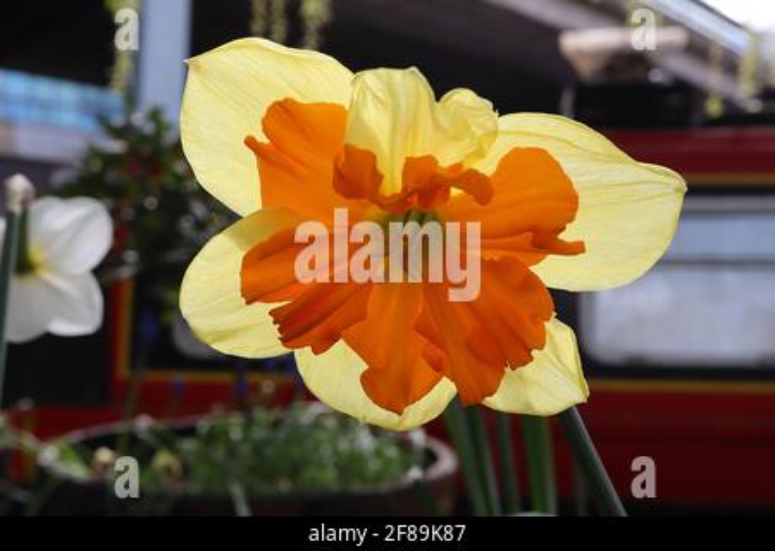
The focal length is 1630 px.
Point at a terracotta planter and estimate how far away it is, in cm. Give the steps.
Pixel: (272, 507)
Edge pixels: (45, 482), (455, 493)
Apparent span = sqrt((455 - 45)^2 + (493 - 482)^2) = 410 px
Physical span ≈ 43.0 cm
Distance = focal length * physical span / apparent span = 1630 * 43.0 / 410 = 171.0 cm
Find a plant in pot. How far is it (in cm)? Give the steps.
Pixel: (248, 467)
Edge pixels: (42, 470), (455, 467)
Apparent span = sqrt((455 - 42)^2 + (470 - 467)^2) = 413 px
Physical span ≈ 54.6 cm
Distance = focal length * physical span / apparent span = 1630 * 54.6 / 413 = 215.5 cm
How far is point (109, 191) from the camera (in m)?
1.961
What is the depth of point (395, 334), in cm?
93.2
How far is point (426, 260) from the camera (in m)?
0.941
